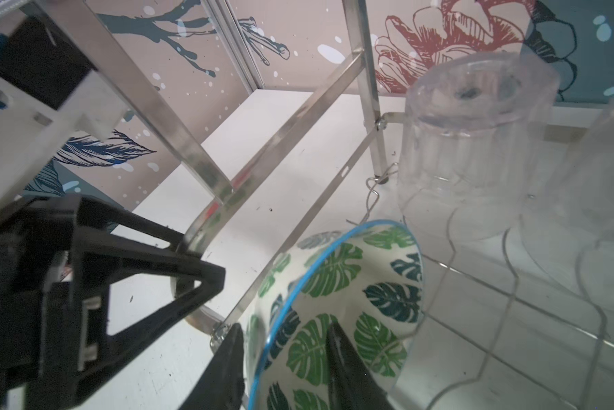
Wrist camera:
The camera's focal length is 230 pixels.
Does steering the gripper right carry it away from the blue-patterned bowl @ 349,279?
No
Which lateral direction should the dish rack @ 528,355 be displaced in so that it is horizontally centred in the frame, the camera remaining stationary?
Left
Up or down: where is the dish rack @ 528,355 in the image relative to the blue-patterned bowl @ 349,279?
Down
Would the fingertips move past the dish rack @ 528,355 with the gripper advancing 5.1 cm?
Yes
